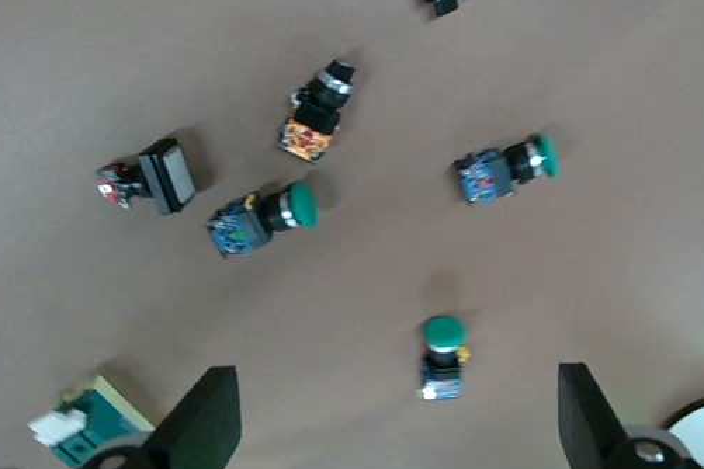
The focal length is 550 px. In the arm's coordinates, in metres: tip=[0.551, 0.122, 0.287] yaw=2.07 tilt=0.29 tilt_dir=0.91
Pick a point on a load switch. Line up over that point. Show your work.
Load switch: at (87, 426)
Where the gripper would land: (373, 118)
Offset right in the image ~ -0.252 m
Offset up in the image ~ -0.243 m
Image right, in the arm's axes = (cos(yaw), sin(yaw)) = (cos(2.07), sin(2.07)) = (-0.479, 0.878)
Image up, in the arm's axes = (-sin(yaw), cos(yaw)) = (-0.878, -0.479)
Move = offset right * image right + offset up * image up = -0.252 * (-0.479, 0.878) + (-0.243) * (-0.878, -0.479) = (0.334, -0.105) m
New position = tip + move = (0.551, 0.122) + (0.334, -0.105) = (0.885, 0.017) m
Distance to move = sqrt(0.334**2 + (-0.105)**2) = 0.350 m
Lined up before the move (within 0.02 m)? 0.350 >= 0.02, so no
